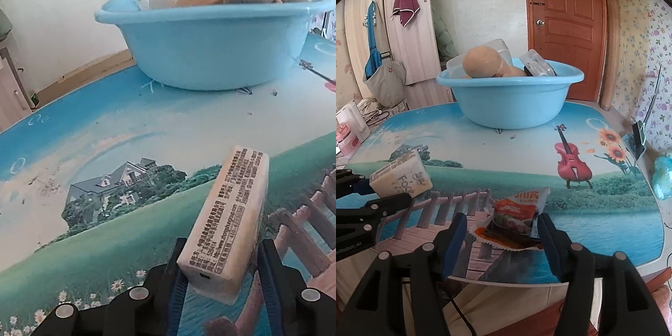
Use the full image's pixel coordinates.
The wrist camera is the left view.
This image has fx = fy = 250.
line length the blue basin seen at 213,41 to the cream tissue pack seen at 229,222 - 13.6cm.
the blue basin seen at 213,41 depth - 16.5cm.
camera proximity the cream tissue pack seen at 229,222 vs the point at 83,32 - The cream tissue pack seen at 229,222.
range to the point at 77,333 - 6.1cm.
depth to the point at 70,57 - 140.3cm.
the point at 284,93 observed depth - 22.0cm.
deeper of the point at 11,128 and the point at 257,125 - The point at 11,128.
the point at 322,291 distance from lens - 10.2cm.
